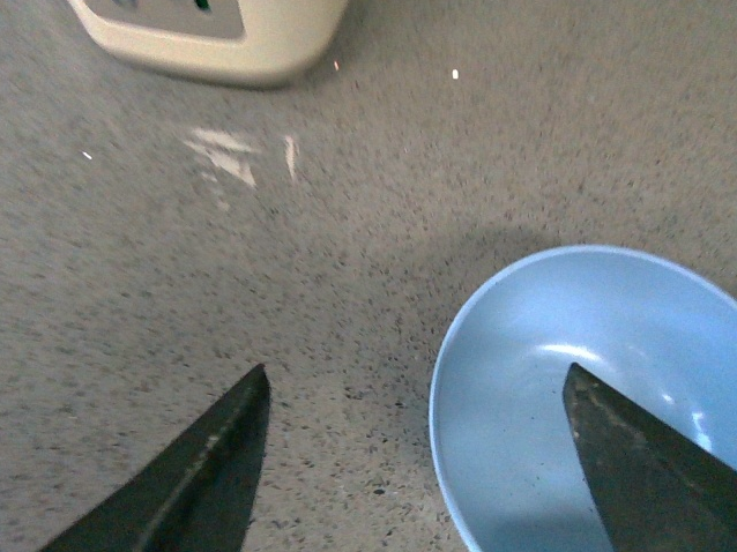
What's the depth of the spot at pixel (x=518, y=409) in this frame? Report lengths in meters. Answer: The spot at pixel (x=518, y=409) sits about 0.20 meters away.
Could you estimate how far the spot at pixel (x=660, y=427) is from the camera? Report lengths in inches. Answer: Depth: 3 inches.
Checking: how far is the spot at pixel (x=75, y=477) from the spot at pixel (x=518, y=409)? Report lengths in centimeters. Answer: 19 centimeters or so.
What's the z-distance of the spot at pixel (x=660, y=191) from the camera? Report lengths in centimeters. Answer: It's about 26 centimeters away.
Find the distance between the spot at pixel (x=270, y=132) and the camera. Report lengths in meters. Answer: Depth: 0.27 meters.
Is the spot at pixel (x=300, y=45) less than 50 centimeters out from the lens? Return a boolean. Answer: True
